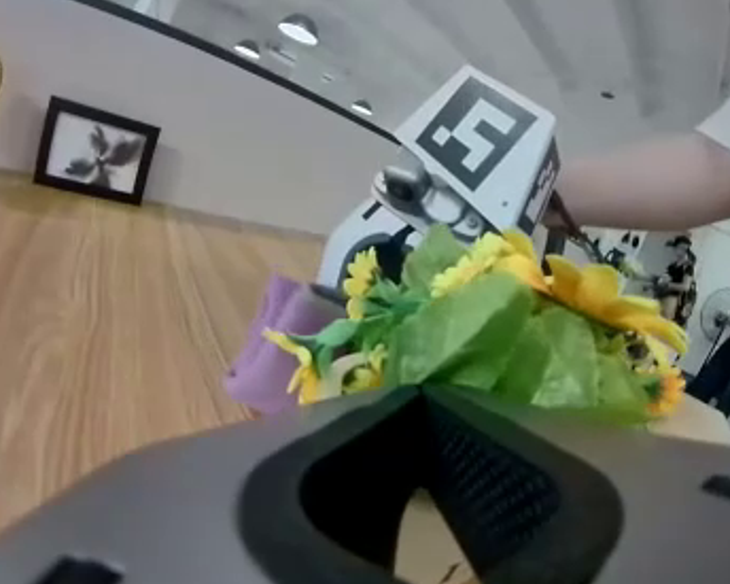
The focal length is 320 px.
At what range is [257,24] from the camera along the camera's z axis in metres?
4.62

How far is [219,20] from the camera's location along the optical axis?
13.955 feet

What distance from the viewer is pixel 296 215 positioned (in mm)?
594

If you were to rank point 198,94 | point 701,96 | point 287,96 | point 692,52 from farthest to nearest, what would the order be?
point 701,96
point 692,52
point 287,96
point 198,94

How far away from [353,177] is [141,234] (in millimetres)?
405

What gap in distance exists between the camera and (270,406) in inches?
6.74

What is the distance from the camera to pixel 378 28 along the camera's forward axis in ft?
14.15

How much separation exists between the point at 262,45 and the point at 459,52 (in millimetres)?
3709

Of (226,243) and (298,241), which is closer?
(226,243)

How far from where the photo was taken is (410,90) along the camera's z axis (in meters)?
5.78

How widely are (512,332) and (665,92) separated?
17.918 ft

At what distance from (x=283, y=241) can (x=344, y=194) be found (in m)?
0.18

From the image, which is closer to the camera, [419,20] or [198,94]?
[198,94]

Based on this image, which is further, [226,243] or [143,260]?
[226,243]

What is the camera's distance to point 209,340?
243 millimetres

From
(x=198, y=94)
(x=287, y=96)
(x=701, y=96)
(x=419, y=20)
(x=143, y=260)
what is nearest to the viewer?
(x=143, y=260)

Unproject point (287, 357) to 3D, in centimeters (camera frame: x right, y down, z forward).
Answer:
(-3.8, 3.3, 16.1)

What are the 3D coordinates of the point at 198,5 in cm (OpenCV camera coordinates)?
(-314.2, -472.9, 396.5)

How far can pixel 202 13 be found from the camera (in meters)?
4.10

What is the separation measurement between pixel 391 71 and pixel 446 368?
7.02m

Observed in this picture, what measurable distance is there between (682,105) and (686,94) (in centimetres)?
31.1

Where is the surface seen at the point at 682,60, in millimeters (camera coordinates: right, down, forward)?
(3635, -2545, 1959)

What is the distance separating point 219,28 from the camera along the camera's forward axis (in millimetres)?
4351
